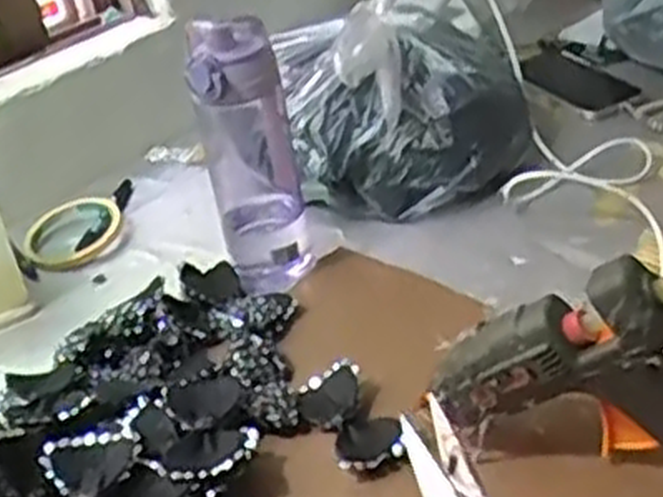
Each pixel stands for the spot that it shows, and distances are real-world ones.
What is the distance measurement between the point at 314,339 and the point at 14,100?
421 mm

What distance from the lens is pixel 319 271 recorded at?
2.659ft

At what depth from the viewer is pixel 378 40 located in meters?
0.90

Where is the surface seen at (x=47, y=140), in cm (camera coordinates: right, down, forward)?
(-28.1, -10.7, 98.2)

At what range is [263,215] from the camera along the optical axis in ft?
2.64

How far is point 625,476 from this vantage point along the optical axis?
22.61 inches

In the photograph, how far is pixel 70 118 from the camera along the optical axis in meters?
1.00

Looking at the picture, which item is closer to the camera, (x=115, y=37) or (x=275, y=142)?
(x=275, y=142)

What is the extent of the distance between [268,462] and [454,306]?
7.77 inches

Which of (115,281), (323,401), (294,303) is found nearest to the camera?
(323,401)

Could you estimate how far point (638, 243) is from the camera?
0.78m

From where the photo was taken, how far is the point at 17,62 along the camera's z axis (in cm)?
100.9

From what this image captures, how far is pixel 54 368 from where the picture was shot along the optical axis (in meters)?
0.72

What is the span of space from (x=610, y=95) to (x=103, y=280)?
594 mm

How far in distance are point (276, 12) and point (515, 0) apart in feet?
1.00

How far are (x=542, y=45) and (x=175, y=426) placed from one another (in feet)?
2.26

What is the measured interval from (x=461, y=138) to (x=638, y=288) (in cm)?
37.4

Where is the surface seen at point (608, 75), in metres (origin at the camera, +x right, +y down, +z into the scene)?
(0.305, -0.190, 1.063)

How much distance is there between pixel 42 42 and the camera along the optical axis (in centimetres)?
102.7

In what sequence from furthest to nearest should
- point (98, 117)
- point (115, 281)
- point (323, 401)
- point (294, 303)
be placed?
1. point (98, 117)
2. point (115, 281)
3. point (294, 303)
4. point (323, 401)

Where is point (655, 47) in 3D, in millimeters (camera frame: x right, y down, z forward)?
(339, -210, 1008)

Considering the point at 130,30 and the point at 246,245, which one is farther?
the point at 130,30
